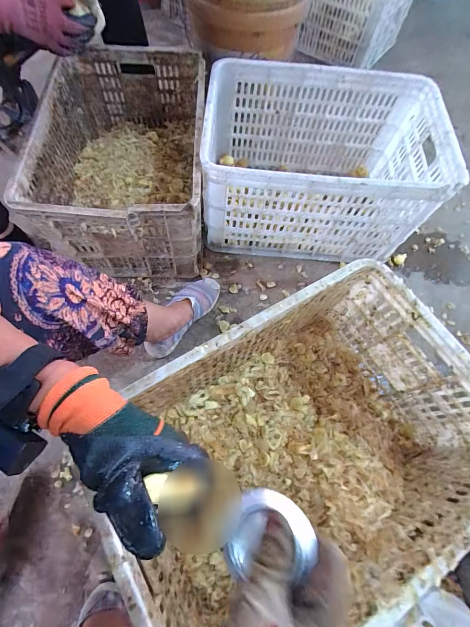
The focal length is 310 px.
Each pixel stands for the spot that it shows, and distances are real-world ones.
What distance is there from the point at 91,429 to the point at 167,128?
3.012 ft

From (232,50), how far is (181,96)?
0.18m

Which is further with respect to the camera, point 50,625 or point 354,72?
point 354,72

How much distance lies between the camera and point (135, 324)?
1.622 ft

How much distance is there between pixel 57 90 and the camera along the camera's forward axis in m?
0.65

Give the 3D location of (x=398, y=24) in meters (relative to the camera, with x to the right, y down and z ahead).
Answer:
(0.636, -1.132, 1.182)

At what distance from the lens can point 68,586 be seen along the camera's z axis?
1.780 feet

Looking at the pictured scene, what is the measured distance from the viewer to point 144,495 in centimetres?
22.7

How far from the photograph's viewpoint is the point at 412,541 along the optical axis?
1.335 feet

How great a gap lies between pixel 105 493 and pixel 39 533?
1.691ft

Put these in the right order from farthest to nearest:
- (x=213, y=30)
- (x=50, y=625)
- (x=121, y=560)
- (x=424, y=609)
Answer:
(x=213, y=30)
(x=50, y=625)
(x=424, y=609)
(x=121, y=560)

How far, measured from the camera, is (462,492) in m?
0.44

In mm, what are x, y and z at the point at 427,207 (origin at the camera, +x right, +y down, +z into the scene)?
(397, -222, 644)

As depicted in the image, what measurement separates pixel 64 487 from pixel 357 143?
1.12 m

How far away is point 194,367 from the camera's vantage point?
45.5 cm

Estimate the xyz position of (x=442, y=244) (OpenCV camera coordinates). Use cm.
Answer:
(59.2, -19.9, 89.5)

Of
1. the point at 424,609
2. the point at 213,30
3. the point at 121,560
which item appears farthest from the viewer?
the point at 213,30

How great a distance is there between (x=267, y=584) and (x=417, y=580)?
27.0 cm

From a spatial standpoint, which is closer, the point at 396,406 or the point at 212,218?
the point at 396,406

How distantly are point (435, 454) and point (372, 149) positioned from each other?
2.617ft

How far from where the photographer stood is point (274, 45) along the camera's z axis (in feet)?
2.61

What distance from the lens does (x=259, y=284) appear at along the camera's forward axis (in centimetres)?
79.6

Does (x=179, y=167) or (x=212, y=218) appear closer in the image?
(x=212, y=218)
